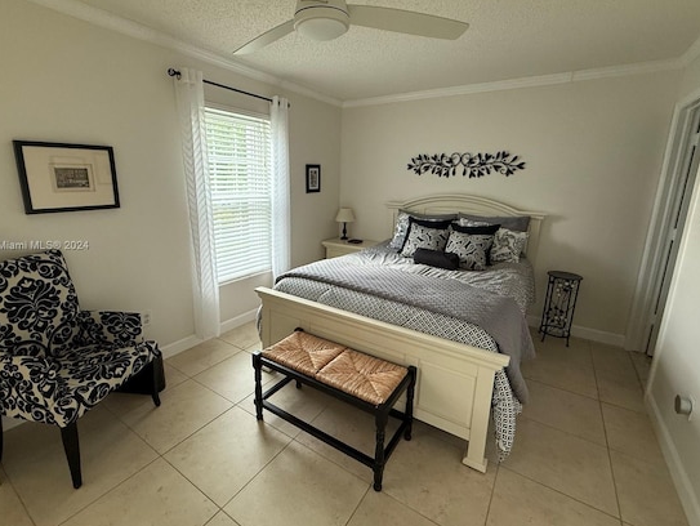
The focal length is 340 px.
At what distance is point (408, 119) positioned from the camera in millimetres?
3787

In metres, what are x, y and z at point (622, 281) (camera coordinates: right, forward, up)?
(2.41, 3.11, -0.15)

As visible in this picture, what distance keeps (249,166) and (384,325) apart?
205 cm

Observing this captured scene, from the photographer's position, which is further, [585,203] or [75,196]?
[585,203]

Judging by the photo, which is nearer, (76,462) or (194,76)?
(76,462)

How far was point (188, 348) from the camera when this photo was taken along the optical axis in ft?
9.44

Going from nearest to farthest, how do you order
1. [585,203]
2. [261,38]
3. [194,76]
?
1. [261,38]
2. [194,76]
3. [585,203]

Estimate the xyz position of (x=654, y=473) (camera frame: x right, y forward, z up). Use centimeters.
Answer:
(157, 187, -108)

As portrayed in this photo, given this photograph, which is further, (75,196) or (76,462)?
(75,196)

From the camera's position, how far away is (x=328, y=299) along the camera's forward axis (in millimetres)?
2232

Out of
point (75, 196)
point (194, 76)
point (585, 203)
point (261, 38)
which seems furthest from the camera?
point (585, 203)

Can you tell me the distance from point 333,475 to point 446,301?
1.12 metres

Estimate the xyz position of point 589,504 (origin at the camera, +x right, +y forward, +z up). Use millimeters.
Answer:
(1121, 1694, -1129)

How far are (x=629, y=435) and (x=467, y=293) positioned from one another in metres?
1.25

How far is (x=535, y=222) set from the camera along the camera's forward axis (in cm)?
331

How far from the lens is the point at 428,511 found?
64.0 inches

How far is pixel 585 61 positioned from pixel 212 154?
311cm

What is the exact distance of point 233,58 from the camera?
2.66 m

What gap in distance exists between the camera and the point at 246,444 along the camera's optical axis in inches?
77.0

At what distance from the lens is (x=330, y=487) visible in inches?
67.6

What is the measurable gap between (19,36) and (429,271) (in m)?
2.91

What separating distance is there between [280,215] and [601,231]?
301cm

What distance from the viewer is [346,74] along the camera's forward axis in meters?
3.06
